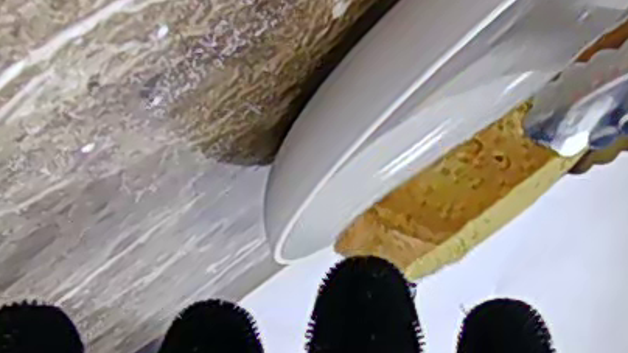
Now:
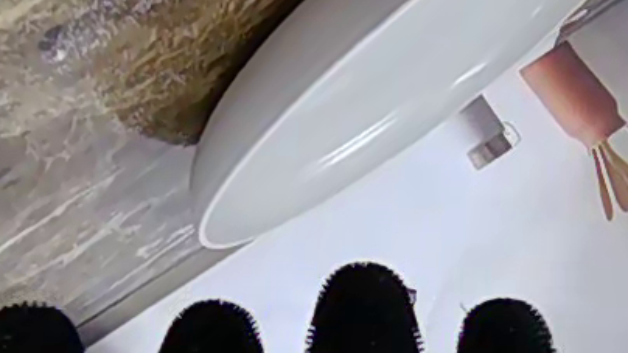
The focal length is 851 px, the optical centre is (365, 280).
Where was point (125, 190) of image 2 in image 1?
[201, 214]
